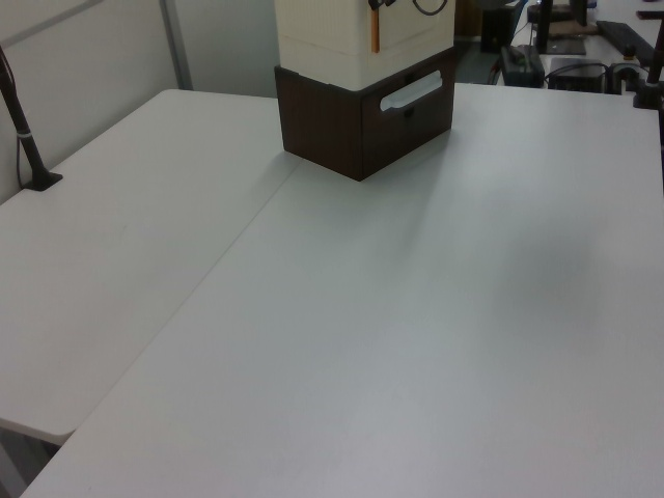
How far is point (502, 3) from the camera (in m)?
0.97
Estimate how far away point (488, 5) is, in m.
0.98
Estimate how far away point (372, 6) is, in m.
1.20
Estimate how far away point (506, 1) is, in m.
0.96
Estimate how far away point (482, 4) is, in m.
0.98
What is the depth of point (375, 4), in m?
1.20
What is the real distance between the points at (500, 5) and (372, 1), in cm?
30.3
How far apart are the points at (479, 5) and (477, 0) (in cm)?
1.3
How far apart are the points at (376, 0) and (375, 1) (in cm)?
0.3
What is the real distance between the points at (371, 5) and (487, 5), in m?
0.29
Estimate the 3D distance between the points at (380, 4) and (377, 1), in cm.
1.0
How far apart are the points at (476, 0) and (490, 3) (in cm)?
2.2
